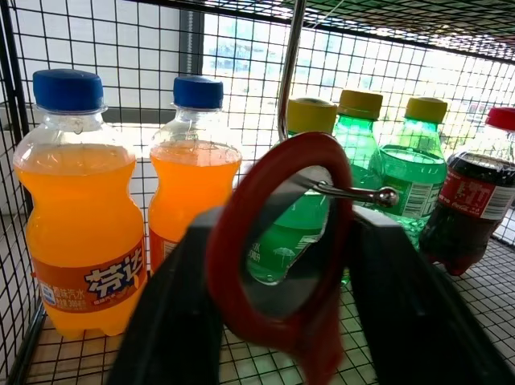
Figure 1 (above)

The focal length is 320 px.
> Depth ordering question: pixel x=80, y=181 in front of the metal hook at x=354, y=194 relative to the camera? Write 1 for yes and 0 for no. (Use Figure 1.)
0
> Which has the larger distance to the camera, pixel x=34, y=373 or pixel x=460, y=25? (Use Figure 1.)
Pixel x=460, y=25.
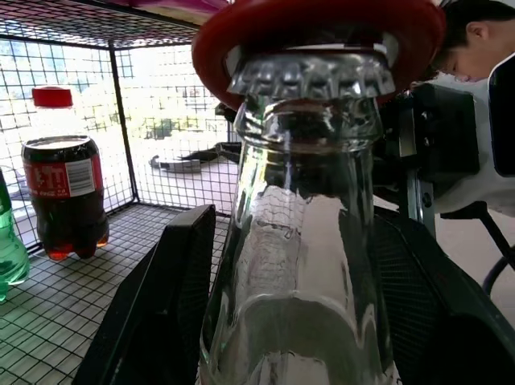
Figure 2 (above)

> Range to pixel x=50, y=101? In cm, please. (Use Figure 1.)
15.2 centimetres.
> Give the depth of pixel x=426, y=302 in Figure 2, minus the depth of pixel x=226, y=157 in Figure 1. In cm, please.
-13.4 centimetres.
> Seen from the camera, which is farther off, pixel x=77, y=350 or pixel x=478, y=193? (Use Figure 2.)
Pixel x=77, y=350.
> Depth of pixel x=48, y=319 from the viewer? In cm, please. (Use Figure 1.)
21.5 centimetres.
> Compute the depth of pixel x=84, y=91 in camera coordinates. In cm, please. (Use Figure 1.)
15.5 centimetres.
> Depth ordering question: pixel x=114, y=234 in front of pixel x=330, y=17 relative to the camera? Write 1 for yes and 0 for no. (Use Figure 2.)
0
